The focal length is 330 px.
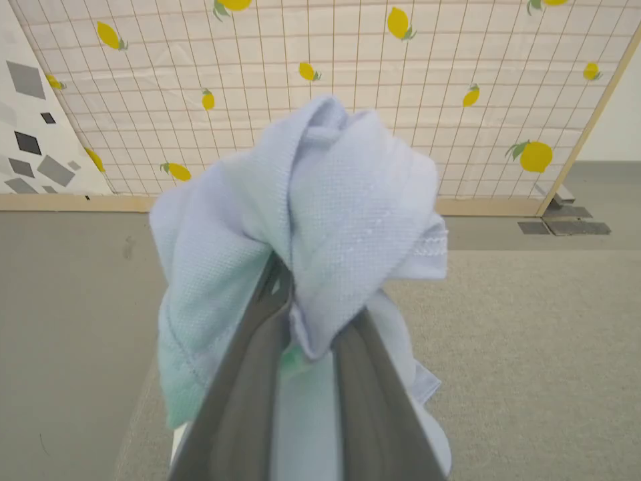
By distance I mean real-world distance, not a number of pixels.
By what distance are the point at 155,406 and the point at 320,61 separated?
62.0cm

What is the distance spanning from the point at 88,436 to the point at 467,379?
0.648m

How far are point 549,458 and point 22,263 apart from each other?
3.668ft

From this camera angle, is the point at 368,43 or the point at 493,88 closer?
the point at 368,43

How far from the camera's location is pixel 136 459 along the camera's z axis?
255 mm

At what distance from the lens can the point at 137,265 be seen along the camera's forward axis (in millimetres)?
806

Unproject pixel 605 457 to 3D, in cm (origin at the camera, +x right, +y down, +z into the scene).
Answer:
(20.4, 15.6, 24.4)

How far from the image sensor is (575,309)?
0.333m

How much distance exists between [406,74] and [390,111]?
79mm

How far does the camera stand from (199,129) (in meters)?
0.726

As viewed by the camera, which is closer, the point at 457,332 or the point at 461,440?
the point at 461,440

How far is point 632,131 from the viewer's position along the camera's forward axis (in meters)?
0.914

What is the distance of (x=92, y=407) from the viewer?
0.590m

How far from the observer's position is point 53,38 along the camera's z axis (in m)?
0.577

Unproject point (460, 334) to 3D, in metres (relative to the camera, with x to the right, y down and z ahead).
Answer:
(0.126, 0.085, 0.313)

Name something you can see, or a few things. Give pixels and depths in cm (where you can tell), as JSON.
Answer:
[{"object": "lemon-patterned grid panel", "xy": [334, 54], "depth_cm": 61.8}, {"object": "garment", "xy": [334, 194]}]

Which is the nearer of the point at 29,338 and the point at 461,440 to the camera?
the point at 461,440

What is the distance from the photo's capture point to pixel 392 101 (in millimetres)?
686
